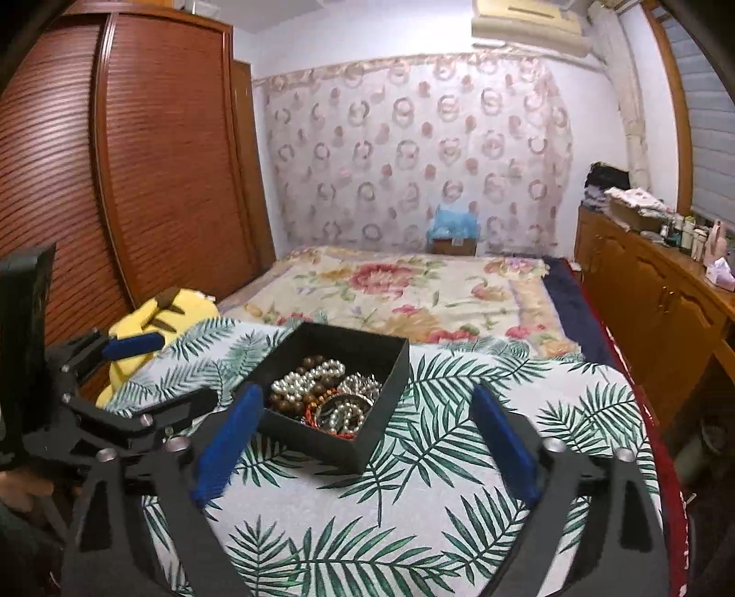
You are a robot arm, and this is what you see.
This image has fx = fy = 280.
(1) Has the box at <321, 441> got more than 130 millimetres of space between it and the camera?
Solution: yes
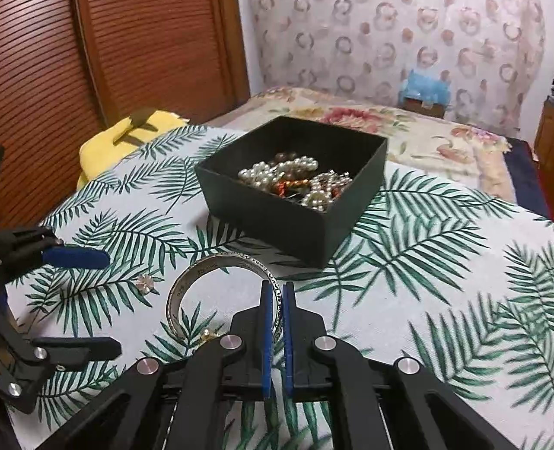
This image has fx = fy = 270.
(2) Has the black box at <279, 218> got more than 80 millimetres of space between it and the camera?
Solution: yes
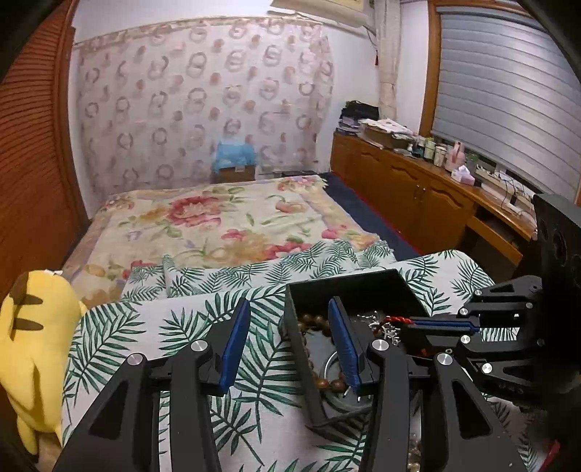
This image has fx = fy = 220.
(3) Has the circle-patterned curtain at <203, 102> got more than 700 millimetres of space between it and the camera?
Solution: yes
